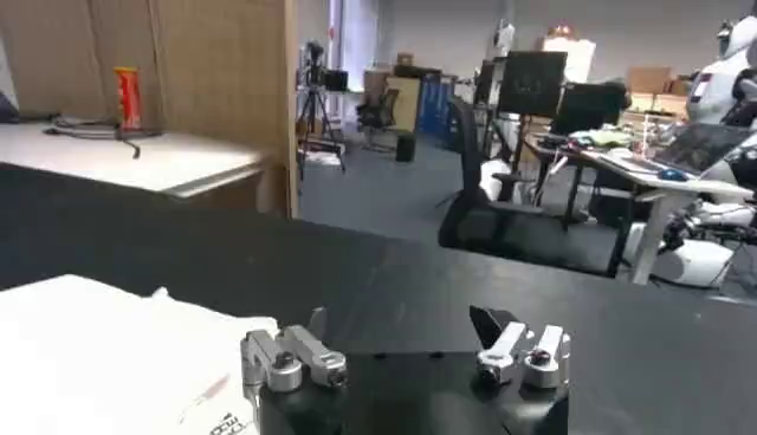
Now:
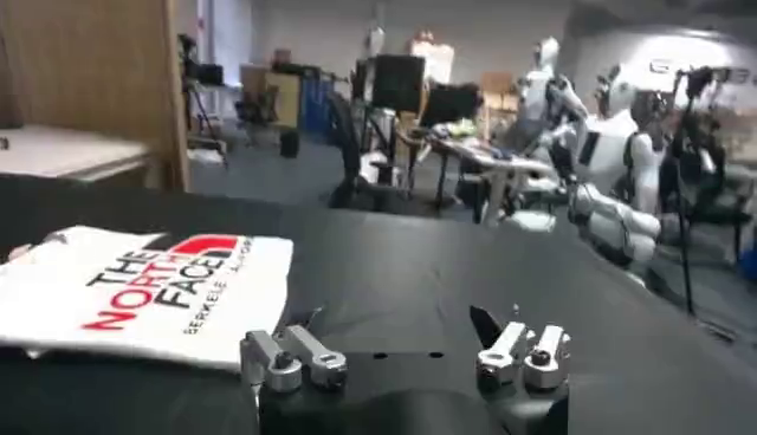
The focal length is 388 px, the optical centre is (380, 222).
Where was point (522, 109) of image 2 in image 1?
[693, 111]
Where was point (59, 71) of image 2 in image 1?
[195, 81]
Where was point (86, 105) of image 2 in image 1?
[215, 113]
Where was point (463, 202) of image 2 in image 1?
[596, 220]
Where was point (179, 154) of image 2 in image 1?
[289, 162]
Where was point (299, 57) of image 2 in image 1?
[422, 60]
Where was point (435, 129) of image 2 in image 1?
[574, 137]
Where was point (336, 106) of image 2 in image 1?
[457, 110]
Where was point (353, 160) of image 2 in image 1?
[473, 170]
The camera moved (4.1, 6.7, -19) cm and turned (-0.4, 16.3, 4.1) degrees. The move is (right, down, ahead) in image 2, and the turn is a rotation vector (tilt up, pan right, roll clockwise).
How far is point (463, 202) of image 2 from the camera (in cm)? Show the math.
Match in image 1: (596, 220)
Lens distortion: small
Without the rotation = (596, 220) rotated by (0.4, -16.3, -4.1) degrees = (468, 207)
Parallax in x = 468 - 463 = 5 px, too small to triangulate
Depth ≈ 442.1 cm
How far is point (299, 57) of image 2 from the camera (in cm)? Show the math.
Match in image 1: (422, 60)
Lens distortion: small
Without the rotation = (422, 60) rotated by (0.4, -16.3, -4.1) degrees = (299, 56)
Parallax in y = 56 - 57 = -1 px, too small to triangulate
Depth ≈ 818.0 cm
